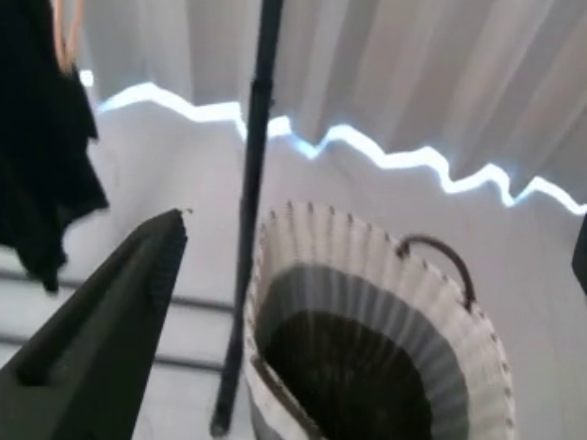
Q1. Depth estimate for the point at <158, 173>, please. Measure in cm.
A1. 142.7 cm

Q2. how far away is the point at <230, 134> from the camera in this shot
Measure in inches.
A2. 60.2 in

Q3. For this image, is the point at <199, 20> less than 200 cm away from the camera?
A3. yep

